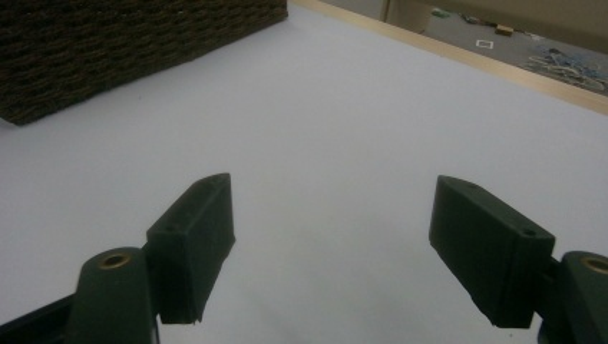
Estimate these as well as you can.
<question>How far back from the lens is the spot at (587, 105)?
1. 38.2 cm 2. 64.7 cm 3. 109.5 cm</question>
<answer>1</answer>
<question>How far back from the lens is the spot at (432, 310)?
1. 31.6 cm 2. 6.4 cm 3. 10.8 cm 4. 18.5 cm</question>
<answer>4</answer>
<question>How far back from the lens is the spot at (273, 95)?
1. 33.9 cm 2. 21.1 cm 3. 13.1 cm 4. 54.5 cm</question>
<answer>1</answer>
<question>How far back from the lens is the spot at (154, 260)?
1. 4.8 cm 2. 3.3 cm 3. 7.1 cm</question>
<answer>3</answer>
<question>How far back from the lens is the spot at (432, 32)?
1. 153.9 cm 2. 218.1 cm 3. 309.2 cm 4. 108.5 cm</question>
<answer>2</answer>
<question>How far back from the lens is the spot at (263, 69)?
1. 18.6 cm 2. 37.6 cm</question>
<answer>2</answer>
